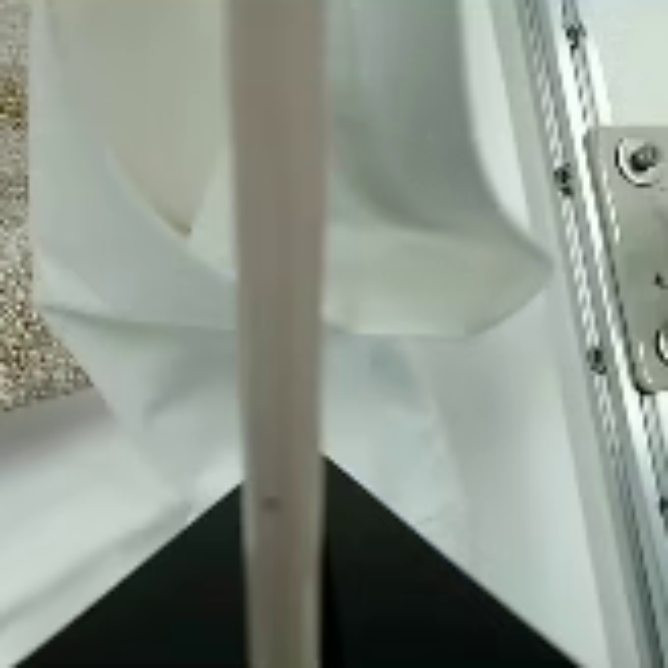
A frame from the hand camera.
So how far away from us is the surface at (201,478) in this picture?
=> Its depth is about 295 mm.
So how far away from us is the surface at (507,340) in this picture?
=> Its depth is about 356 mm.
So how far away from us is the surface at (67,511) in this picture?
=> Its depth is about 281 mm.
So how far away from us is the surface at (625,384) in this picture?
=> Its depth is about 358 mm.
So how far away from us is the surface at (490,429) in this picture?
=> Its depth is about 345 mm.
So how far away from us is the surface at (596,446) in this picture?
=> Its depth is about 358 mm.
